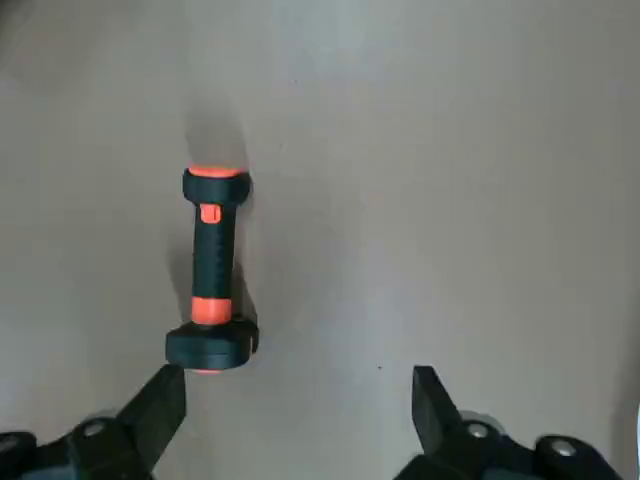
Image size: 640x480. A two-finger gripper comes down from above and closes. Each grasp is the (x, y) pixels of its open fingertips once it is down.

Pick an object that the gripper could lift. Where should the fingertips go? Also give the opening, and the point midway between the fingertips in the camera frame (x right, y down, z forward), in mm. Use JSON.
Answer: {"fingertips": [[185, 258], [249, 258]], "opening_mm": 55, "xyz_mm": [-90, 11, 334]}

